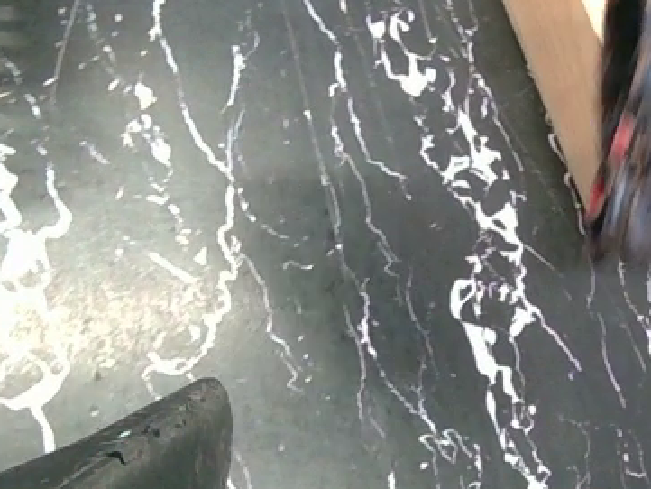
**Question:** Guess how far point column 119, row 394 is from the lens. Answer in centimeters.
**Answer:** roughly 28.0 cm

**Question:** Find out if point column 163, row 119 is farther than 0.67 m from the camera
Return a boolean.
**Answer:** false

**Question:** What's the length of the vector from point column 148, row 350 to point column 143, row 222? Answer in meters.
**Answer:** roughly 0.047 m

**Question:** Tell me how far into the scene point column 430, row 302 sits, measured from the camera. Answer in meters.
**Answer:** roughly 0.357 m

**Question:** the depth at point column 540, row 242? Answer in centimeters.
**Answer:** roughly 40.4 cm

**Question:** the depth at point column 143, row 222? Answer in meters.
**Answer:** roughly 0.301 m

